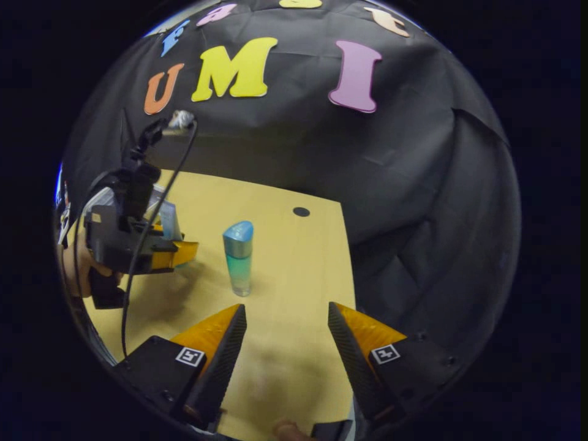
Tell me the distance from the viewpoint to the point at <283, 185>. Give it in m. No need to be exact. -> 0.78
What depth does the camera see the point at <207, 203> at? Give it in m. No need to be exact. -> 0.58
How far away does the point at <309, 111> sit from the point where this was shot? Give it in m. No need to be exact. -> 0.59
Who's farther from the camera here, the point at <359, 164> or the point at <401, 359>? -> point at <359, 164>
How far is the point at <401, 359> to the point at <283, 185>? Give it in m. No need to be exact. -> 0.76
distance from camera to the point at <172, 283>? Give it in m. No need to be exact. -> 0.31
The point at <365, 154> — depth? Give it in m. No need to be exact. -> 0.65
